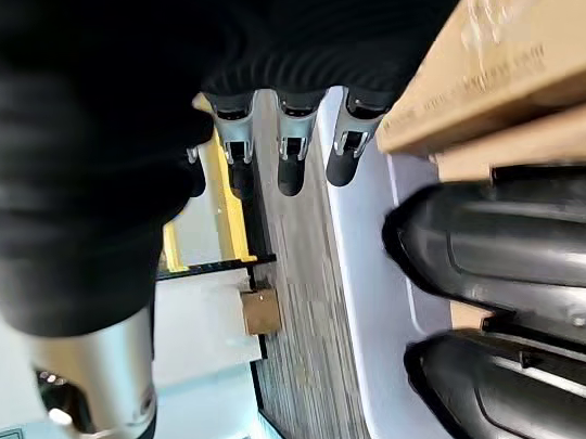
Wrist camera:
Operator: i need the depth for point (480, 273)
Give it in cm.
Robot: Around 34.1 cm
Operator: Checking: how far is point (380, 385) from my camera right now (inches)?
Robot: Around 16.0 in
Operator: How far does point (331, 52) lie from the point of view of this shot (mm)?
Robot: Around 90 mm
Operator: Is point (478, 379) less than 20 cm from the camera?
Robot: No
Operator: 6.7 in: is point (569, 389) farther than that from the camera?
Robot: Yes
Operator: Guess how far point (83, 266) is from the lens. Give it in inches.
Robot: Around 2.8 in
